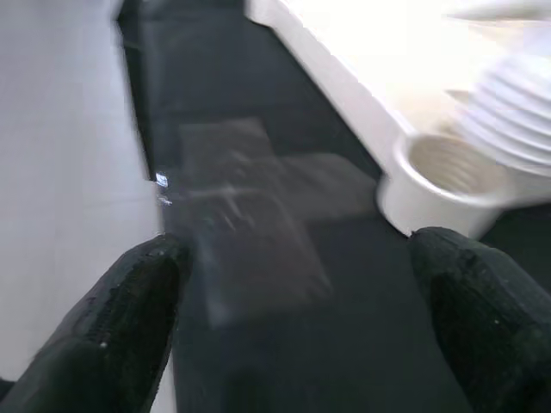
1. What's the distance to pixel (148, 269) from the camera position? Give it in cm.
~7.7 centimetres
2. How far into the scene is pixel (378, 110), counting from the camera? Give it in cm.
~26.0 centimetres
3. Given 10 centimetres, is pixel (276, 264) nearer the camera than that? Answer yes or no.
no
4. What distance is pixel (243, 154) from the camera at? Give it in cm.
~27.3 centimetres
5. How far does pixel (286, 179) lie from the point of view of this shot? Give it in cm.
~25.4 centimetres
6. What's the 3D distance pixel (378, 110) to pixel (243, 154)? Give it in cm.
~10.7 centimetres
